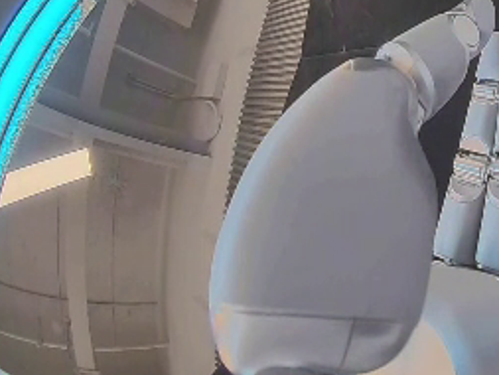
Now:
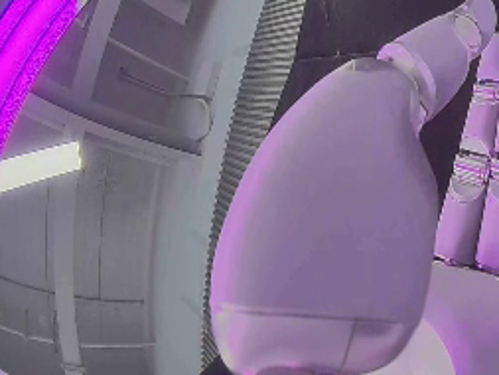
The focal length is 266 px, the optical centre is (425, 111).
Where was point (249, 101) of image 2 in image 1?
[257, 101]
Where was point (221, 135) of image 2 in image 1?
[230, 135]
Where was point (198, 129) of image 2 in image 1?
[207, 130]
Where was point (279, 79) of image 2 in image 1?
[286, 78]
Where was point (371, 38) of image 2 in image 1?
[376, 33]
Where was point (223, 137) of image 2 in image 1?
[232, 137]
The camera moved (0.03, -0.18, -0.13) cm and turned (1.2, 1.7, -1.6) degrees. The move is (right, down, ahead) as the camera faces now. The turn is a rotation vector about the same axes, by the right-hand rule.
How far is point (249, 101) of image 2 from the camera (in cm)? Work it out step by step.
Same point in image 1: (257, 101)
Lens distortion: too large to triangulate
Depth by eye: about 121.7 cm
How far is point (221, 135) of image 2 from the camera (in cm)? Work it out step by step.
Same point in image 1: (230, 135)
Lens distortion: too large to triangulate
Depth by eye: about 134.1 cm
